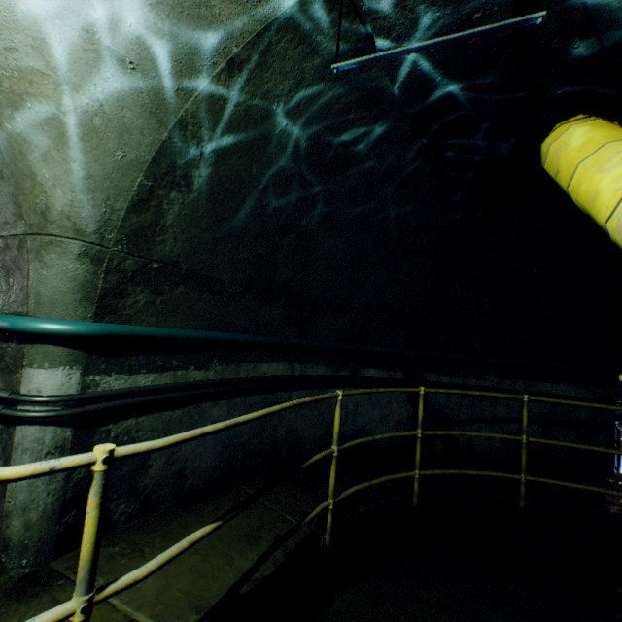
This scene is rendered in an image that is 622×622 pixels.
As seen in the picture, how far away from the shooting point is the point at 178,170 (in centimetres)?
245

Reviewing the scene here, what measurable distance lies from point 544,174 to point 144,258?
4207 mm

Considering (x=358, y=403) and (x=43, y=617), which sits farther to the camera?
(x=358, y=403)

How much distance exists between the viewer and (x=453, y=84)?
7.83 ft

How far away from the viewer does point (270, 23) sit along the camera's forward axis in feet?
6.51

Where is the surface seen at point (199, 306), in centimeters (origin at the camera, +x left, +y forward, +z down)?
(114, 318, -4)

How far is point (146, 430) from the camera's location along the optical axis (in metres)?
2.78

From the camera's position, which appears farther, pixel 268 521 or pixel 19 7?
pixel 268 521

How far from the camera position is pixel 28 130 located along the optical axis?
1.89 meters

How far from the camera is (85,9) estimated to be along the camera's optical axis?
5.33 ft

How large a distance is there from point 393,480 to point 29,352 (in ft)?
13.0

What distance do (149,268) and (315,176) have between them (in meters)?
1.92

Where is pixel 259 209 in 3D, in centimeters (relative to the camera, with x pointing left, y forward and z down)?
(55, 326, -107)

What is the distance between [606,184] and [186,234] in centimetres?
293

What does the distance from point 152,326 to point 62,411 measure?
34.7 inches

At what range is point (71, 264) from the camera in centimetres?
215

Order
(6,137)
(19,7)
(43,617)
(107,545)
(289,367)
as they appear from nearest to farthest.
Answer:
(43,617)
(19,7)
(6,137)
(107,545)
(289,367)

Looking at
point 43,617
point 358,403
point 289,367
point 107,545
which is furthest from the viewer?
point 358,403

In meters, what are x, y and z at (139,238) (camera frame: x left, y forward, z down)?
(1.36, 2.47, -0.58)

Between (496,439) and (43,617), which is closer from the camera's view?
(43,617)

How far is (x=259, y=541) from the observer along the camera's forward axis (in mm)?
2580

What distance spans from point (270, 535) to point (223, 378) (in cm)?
155

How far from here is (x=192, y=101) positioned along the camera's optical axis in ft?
7.13
